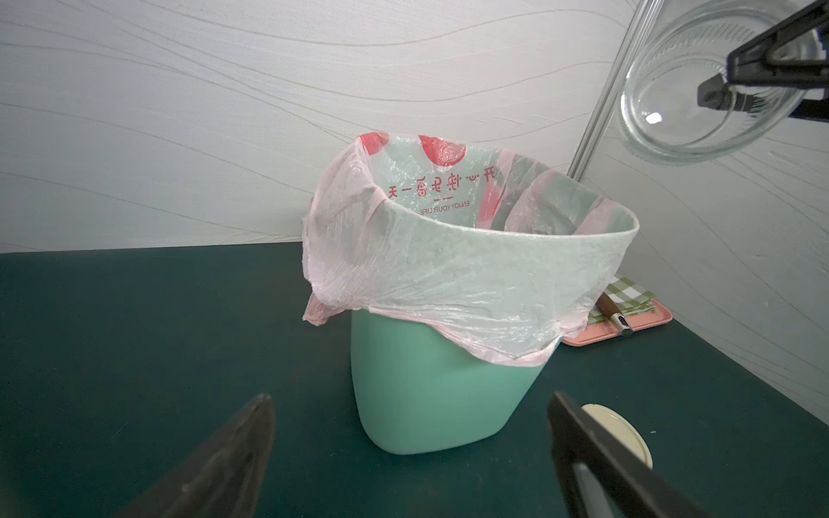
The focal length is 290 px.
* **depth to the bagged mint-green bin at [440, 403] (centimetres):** 24
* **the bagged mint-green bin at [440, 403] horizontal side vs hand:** right
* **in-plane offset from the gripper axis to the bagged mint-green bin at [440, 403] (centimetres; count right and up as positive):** (3, -13)
